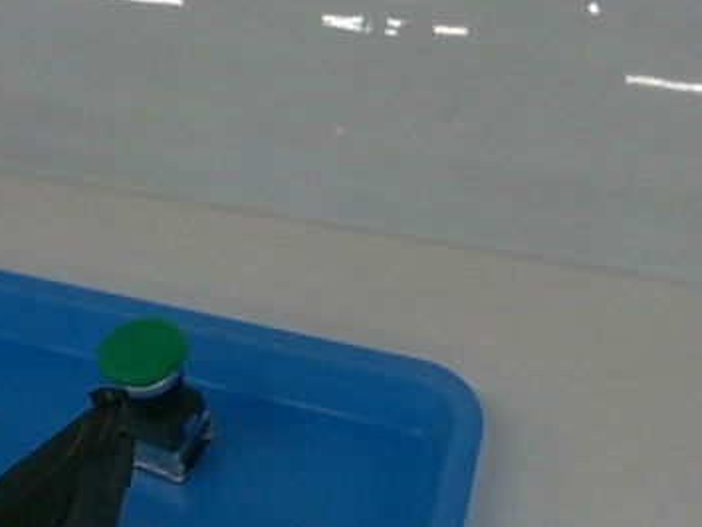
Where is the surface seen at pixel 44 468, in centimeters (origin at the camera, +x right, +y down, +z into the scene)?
(-3.2, 2.2, 8.5)

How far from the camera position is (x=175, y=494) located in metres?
0.381

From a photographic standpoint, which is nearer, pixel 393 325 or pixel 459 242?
pixel 393 325

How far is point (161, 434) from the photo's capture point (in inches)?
14.22

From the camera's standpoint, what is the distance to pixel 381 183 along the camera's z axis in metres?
0.549

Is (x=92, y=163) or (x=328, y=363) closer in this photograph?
(x=328, y=363)

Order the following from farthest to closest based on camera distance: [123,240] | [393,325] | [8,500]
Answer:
1. [123,240]
2. [393,325]
3. [8,500]

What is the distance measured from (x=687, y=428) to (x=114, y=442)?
0.390 metres

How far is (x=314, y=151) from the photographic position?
55.4 centimetres

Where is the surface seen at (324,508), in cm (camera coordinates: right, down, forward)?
(-1.2, 11.5, 37.6)

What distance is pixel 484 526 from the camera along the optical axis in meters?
0.371

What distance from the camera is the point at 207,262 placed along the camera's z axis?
52.5 centimetres

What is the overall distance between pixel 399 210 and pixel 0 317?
25.9 cm

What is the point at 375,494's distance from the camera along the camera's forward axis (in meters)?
0.382

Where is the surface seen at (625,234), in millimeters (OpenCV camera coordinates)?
(183, -19, 520)

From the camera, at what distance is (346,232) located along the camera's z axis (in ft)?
1.811

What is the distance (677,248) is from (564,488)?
0.208 metres

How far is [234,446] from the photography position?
1.319 feet

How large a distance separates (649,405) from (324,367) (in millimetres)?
180

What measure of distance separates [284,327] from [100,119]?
0.766 ft

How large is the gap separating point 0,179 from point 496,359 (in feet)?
1.296

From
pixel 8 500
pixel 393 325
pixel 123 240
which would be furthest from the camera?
pixel 123 240
